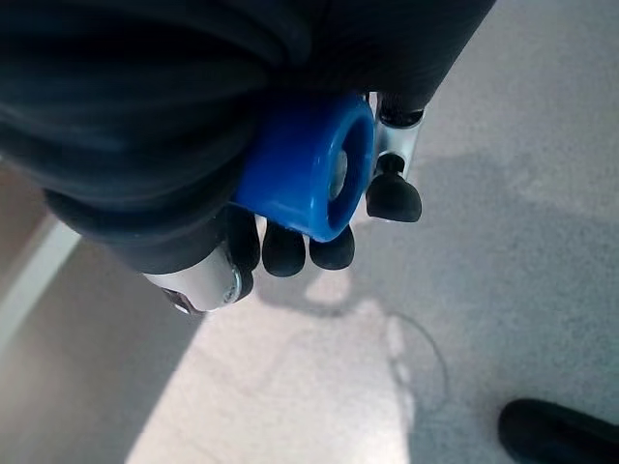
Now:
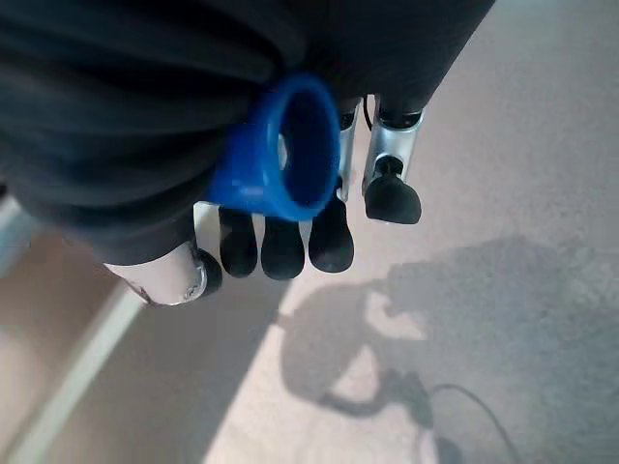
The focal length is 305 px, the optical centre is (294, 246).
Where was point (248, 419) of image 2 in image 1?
[214, 342]
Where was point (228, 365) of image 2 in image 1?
hidden
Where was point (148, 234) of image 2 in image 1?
on the gripper
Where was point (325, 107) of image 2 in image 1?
on the gripper
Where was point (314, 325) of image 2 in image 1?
hidden
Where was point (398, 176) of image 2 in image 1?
on the gripper
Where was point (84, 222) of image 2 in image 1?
on the gripper
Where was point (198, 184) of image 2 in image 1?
on the gripper
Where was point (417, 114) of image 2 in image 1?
on the gripper
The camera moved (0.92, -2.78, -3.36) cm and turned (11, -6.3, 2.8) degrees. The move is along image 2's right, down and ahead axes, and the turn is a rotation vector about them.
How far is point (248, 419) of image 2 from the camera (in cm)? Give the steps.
Match in image 1: (214, 342)
Lens distortion: small
Without the rotation = (214, 342) rotated by (-11, 6.3, -2.8) degrees = (250, 412)
Disparity in y = 412 - 419 = -7 px, too small to triangulate
Depth by eye ≈ 46.9 cm
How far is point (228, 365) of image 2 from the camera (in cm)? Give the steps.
Match in image 1: hidden, so can't triangulate
Depth by eye ≈ 52.7 cm
